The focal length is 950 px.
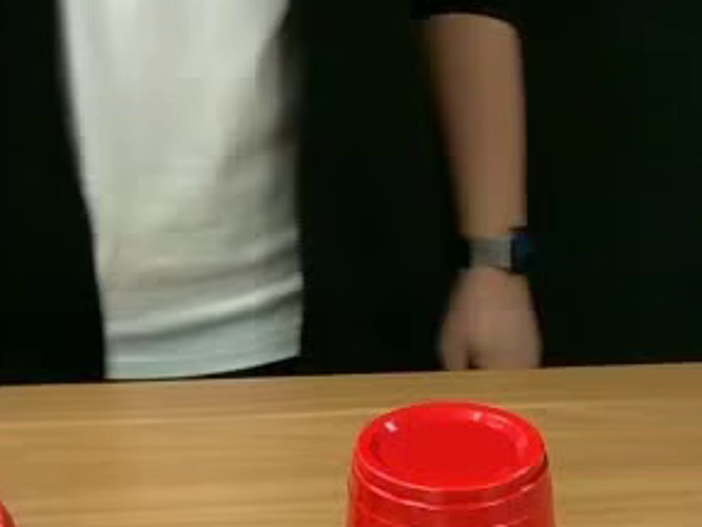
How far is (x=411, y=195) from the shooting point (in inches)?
27.04

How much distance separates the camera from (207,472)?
1.716ft

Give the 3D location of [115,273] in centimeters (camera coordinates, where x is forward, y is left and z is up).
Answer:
(67.0, 16.8, -0.8)

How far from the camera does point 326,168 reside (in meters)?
0.668

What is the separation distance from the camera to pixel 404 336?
27.88 inches

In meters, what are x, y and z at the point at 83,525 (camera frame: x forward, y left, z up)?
(0.473, 0.138, -0.136)

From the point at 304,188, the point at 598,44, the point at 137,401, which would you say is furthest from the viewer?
the point at 598,44

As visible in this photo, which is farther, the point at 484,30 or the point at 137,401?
the point at 484,30

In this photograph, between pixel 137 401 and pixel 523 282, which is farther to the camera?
pixel 523 282

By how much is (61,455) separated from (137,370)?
0.491 feet

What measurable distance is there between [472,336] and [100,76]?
319 millimetres

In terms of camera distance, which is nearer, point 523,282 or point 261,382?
point 261,382

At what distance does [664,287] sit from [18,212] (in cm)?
59.4

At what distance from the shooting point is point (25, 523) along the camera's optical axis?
478 mm

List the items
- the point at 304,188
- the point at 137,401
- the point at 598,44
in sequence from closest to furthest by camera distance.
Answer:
the point at 137,401
the point at 304,188
the point at 598,44

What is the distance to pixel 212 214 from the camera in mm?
662

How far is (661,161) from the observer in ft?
2.898

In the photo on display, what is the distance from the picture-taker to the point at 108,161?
64.8cm

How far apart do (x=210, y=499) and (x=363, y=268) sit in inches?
9.53

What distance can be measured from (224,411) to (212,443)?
0.142 ft

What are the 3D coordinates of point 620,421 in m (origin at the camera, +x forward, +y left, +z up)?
(0.561, -0.160, -0.095)

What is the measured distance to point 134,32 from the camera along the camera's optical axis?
626mm

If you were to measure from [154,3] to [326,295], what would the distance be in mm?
231
